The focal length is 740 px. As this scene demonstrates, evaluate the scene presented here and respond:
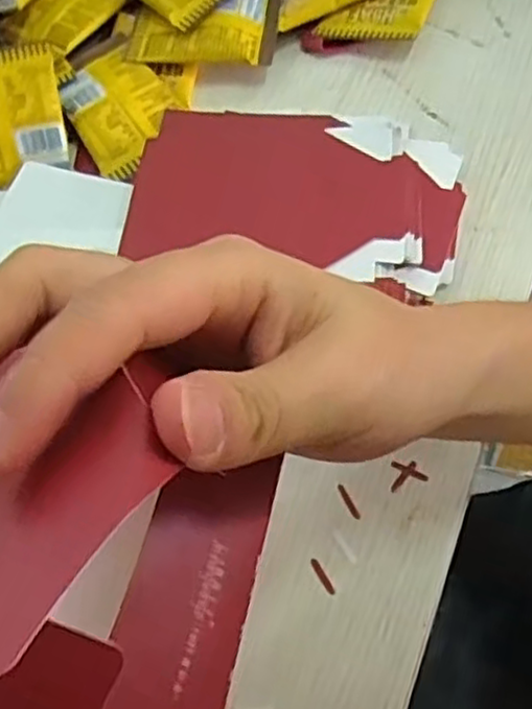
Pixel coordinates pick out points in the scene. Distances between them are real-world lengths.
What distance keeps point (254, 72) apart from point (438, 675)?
0.379 meters

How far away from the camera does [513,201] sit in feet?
1.314

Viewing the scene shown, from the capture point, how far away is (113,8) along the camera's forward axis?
1.577 feet

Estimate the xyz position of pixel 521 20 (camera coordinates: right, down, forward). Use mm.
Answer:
(162, -212, 460)

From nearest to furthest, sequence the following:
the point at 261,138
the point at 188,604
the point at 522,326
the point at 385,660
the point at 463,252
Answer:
the point at 188,604 → the point at 522,326 → the point at 385,660 → the point at 463,252 → the point at 261,138

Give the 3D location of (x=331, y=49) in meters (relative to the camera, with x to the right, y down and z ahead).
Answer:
(0.042, -0.196, 0.469)

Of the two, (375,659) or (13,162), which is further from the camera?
(13,162)

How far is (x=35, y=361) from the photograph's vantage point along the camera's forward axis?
132mm

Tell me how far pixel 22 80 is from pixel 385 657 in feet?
1.231

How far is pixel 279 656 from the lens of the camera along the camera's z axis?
1.028ft

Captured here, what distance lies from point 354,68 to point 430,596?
1.045 feet

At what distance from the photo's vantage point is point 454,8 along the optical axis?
479mm

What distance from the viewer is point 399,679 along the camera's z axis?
30.4 cm

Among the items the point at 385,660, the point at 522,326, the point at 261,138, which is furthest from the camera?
the point at 261,138

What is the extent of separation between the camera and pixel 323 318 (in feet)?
0.549

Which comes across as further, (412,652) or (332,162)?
(332,162)

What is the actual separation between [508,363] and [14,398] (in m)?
0.141

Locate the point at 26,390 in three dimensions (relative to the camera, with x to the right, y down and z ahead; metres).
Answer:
(-0.042, 0.006, 0.130)

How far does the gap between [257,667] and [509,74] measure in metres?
0.362

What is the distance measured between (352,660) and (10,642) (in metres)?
0.233

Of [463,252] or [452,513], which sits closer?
[452,513]

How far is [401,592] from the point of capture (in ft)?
1.047

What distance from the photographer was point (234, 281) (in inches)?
6.25
